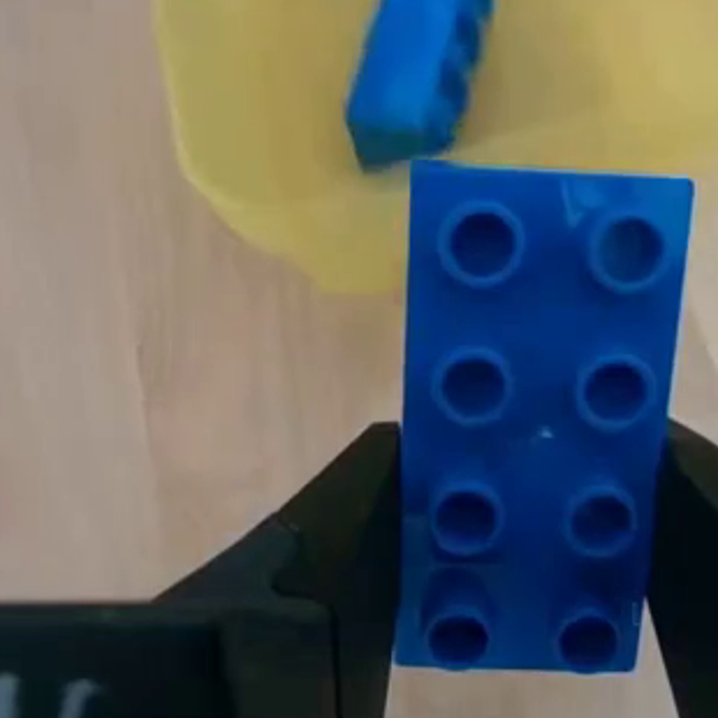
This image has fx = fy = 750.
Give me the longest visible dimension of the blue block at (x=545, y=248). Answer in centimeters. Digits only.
5.9
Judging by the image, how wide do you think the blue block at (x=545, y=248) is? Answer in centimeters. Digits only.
3.0
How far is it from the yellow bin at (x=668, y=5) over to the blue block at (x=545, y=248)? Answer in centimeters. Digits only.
16.9
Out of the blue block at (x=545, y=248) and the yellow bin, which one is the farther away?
yellow bin
